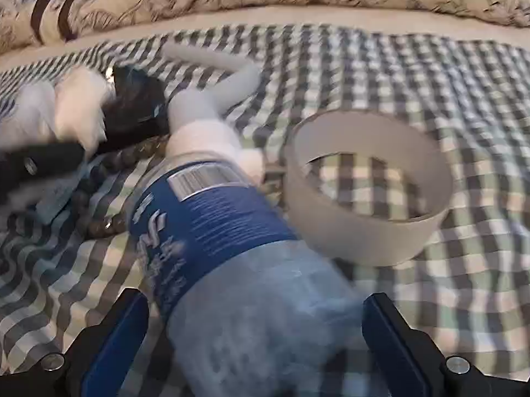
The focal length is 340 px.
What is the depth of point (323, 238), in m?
0.141
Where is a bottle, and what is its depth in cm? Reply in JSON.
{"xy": [255, 310], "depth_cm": 8.7}
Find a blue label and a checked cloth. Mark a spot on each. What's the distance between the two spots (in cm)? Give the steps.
Blue label: at (203, 213), depth ~ 10.9 cm
Checked cloth: at (525, 228), depth ~ 14.1 cm
Gap across the image ~ 16.4 cm
Depth gap = 14.1 - 10.9 = 3.2 cm
Total distance = sqrt(gap across the image**2 + depth gap**2) = sqrt(16.4**2 + 3.2**2) = 16.7 cm
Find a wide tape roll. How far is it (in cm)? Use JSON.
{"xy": [334, 230], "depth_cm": 13.3}
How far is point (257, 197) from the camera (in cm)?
12.1
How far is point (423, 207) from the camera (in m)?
0.164
